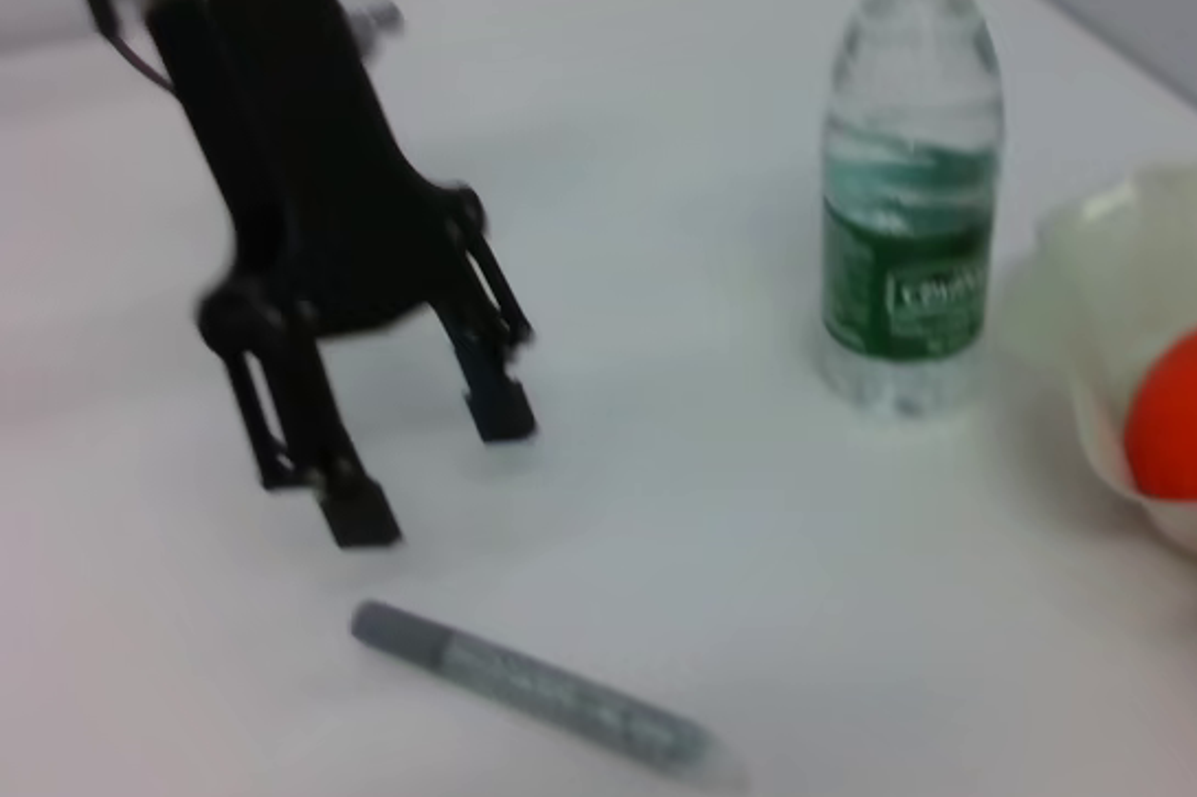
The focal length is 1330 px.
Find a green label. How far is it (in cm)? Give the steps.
Location: (905, 297)
Edge pixels: (824, 277), (984, 295)
Span in pixels = sqrt((984 - 824)**2 + (295 - 277)**2) = 161 px
True span ~ 5.5 cm
Distance = focal length * true span / span in pixels = 1330 * 5.5 / 161 = 45.4 cm
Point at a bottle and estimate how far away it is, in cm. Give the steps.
Location: (914, 121)
Edge pixels: (824, 148), (1000, 150)
Span in pixels = sqrt((1000 - 824)**2 + (150 - 148)**2) = 176 px
True span ~ 5.6 cm
Distance = focal length * true span / span in pixels = 1330 * 5.6 / 176 = 42.3 cm
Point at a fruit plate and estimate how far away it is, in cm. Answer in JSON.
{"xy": [1178, 247], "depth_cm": 50.7}
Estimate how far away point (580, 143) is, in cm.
64.7
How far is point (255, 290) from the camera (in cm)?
34.8
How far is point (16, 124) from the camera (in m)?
0.676
